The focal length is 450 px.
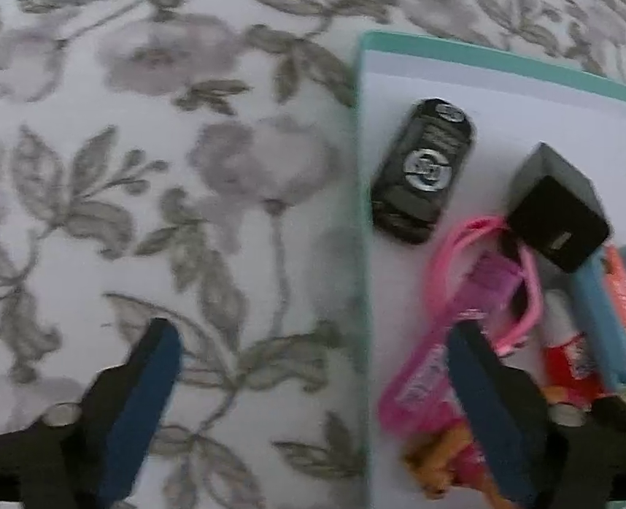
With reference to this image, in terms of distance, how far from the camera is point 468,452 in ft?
0.501

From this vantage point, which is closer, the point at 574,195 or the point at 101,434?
the point at 101,434

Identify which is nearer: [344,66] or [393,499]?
[393,499]

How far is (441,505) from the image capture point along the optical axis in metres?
0.167

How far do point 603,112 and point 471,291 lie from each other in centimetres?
18.0

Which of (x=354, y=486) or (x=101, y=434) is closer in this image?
(x=101, y=434)

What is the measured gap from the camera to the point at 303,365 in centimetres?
17.8

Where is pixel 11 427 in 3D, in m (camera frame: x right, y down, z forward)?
(-0.128, 0.078, 0.151)

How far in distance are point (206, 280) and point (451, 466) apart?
4.83 inches

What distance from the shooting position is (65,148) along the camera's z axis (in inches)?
7.29

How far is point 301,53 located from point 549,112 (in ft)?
0.485

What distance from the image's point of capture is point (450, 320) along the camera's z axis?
162mm

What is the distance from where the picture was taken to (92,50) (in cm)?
20.0

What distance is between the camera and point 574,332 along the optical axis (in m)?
0.175

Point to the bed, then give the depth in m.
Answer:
(36,161), 0.181 m

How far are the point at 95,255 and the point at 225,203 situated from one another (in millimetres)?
61

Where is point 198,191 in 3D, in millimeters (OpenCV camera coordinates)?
(-50, -27, 190)

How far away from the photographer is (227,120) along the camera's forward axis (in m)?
0.201
